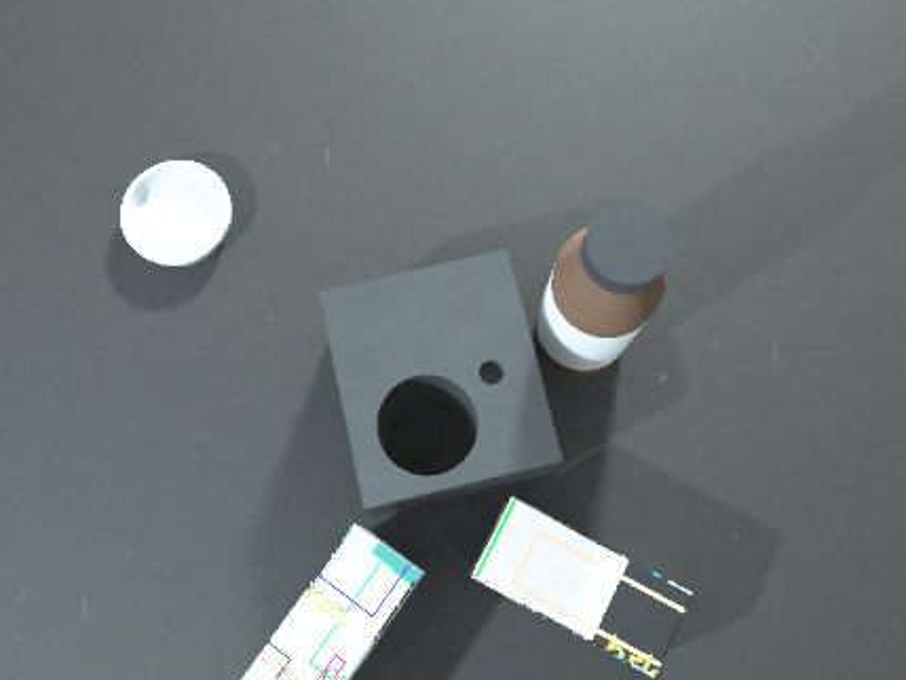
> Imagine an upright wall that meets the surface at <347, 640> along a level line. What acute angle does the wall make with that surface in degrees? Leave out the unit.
90
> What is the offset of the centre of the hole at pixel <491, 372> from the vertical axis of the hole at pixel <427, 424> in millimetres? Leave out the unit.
33
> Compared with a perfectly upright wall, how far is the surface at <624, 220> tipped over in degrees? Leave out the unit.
90
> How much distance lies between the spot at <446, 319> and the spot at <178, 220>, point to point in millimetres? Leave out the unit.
156
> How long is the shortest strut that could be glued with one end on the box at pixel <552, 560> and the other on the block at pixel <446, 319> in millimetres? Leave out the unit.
8
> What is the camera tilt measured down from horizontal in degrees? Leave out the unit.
77
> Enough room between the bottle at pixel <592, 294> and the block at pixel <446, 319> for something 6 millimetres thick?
yes
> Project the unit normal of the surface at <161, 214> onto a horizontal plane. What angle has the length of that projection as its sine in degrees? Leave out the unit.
0
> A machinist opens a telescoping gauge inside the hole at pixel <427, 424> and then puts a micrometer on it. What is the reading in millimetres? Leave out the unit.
40
